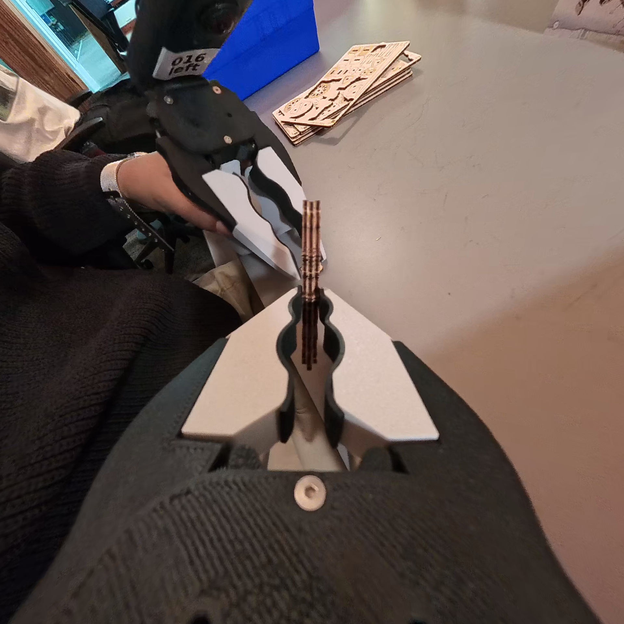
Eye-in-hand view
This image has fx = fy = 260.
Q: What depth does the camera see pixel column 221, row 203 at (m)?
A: From the lens, pixel column 221, row 203 is about 0.187 m away.
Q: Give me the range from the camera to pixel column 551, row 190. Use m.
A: Pixel column 551, row 190 is at a depth of 0.193 m.
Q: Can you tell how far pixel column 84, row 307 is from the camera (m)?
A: From the look of it, pixel column 84, row 307 is 0.217 m from the camera.
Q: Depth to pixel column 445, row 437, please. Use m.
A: The distance between the lens and pixel column 445, row 437 is 0.064 m.
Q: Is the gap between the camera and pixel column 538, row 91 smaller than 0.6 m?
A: Yes
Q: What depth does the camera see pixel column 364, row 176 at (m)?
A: The distance between the lens and pixel column 364, row 176 is 0.267 m.
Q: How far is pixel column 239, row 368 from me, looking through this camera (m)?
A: Pixel column 239, row 368 has a depth from the camera of 0.082 m.
